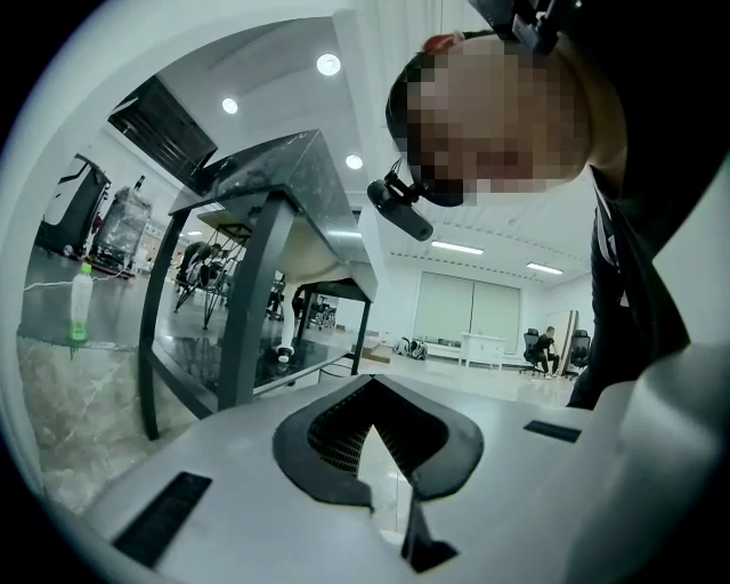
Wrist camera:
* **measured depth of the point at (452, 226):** 3.5 m
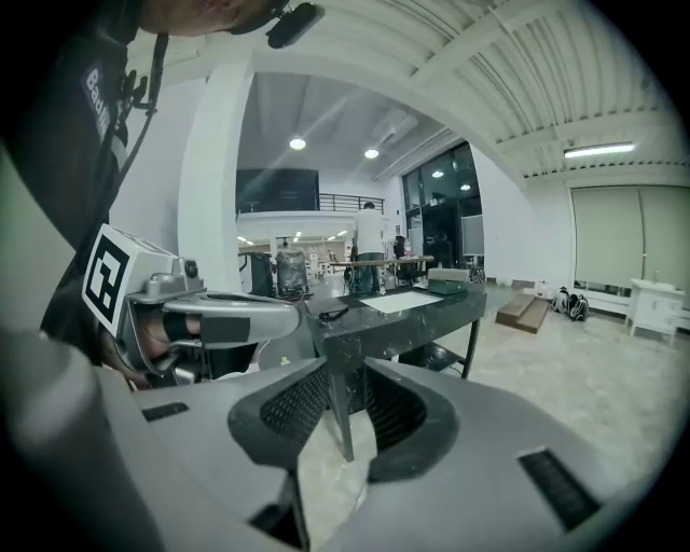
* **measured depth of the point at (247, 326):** 0.1 m
